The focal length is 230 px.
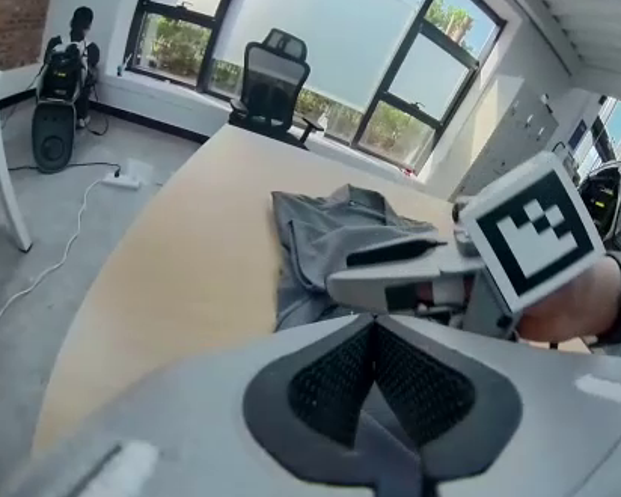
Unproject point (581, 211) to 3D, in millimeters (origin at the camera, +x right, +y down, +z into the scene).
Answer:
(132, -11, 62)

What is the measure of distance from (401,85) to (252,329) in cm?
251.3

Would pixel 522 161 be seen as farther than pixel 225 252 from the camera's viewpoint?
Yes

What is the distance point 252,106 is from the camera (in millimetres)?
1454

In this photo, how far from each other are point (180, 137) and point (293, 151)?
6.252 feet

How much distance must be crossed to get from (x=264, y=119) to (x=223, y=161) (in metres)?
1.457

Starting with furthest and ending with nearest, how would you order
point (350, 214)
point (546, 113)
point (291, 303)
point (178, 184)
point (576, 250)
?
point (546, 113) > point (350, 214) > point (178, 184) > point (291, 303) > point (576, 250)

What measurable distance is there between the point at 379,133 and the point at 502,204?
8.224 ft

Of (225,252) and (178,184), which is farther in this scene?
(178,184)

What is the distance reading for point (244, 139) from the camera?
1.860 feet

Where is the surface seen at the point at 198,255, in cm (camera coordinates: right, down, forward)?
(-13.8, 1.1, 28.3)

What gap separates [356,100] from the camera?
6.421 ft

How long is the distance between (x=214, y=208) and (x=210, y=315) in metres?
0.175

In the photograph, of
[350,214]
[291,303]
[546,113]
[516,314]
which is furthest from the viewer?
[546,113]

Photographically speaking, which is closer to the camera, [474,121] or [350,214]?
[350,214]

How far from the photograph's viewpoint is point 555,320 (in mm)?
96

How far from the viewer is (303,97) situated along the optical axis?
1975mm

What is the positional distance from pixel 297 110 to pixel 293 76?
671 mm

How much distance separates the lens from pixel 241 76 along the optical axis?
1830 mm

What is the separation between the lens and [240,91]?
6.351ft

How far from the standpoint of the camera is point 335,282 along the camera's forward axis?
183mm

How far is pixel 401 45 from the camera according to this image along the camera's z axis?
1.504 meters

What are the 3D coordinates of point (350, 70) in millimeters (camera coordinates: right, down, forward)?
(305, -1706, 1749)
